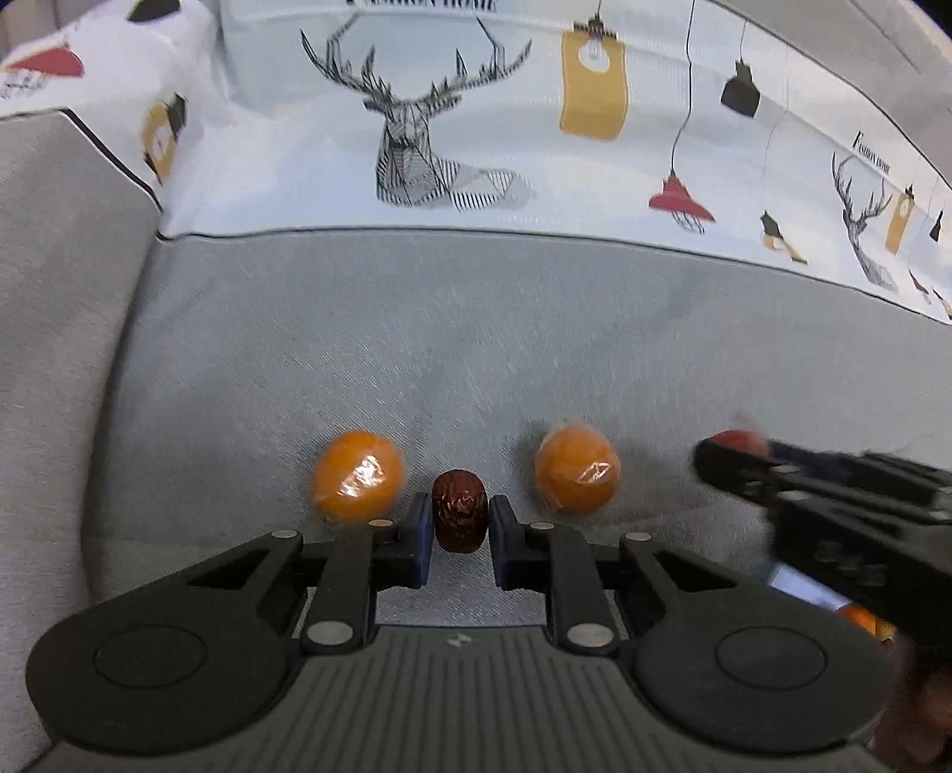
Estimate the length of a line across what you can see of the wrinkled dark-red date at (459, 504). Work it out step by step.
Physical size ~ 2.9 cm
Edge pixels: (459, 469), (459, 553)
Size in pixels = 553 - 469 = 84 px
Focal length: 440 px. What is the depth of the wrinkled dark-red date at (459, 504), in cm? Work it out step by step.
Depth = focal length * physical size / size in pixels = 440 * 2.9 / 84 = 15.2 cm
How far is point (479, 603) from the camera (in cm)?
17.3
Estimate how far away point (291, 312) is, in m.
0.234
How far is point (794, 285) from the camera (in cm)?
33.4
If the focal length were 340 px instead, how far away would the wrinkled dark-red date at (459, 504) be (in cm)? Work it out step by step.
Depth = focal length * physical size / size in pixels = 340 * 2.9 / 84 = 11.7 cm
